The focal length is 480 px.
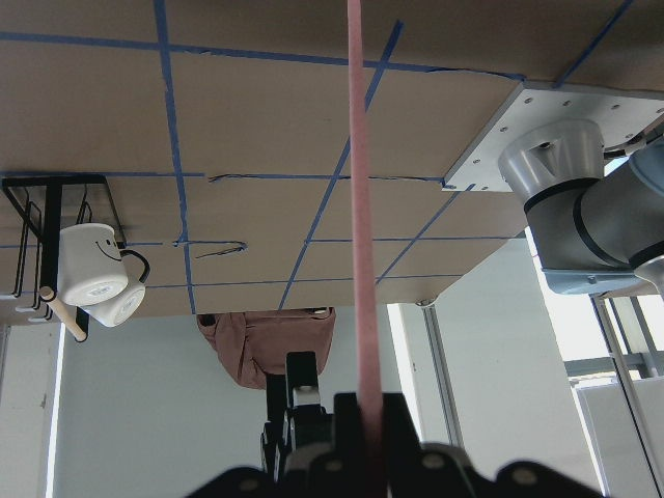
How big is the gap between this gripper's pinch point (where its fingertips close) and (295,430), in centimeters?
15.7

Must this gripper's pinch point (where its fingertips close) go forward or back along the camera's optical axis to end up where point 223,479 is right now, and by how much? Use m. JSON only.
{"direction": "back", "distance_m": 0.053}

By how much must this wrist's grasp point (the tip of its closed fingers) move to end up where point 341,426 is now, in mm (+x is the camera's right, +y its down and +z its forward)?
(-10, -8, -26)

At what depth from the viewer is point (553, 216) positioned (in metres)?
0.671

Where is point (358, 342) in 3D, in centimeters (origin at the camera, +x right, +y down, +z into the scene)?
(0.9, 3.3, 17.2)

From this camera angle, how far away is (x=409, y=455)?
0.118 metres

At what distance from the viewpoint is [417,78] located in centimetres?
58.1

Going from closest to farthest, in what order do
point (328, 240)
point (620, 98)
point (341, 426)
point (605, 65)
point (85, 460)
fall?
point (341, 426), point (605, 65), point (620, 98), point (328, 240), point (85, 460)

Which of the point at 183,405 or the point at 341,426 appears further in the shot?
the point at 183,405

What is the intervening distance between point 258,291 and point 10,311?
575 millimetres

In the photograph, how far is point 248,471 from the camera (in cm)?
10.7

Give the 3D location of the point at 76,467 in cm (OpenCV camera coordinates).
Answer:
(-110.5, 93.6, 205.7)

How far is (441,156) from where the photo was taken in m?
0.747

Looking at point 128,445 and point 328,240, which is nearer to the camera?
point 328,240

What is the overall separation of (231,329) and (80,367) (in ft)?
2.326

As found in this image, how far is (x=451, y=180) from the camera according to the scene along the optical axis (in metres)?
0.802

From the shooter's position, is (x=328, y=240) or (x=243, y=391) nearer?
(x=328, y=240)

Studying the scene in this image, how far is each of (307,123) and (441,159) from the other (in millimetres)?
236

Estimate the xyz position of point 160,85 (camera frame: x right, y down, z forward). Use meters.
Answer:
(-0.194, -0.183, 0.538)

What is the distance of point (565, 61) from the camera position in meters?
0.585

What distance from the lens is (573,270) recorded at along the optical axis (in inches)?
25.36

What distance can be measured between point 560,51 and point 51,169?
0.668m

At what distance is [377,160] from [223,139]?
23.2 centimetres

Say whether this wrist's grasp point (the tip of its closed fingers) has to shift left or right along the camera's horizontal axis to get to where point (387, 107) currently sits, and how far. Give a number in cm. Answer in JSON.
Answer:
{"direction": "right", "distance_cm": 5.7}

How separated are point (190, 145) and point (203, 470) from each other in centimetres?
192.0

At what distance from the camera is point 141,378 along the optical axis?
7.329 ft

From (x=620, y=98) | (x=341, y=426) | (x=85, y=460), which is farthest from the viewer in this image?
(x=85, y=460)
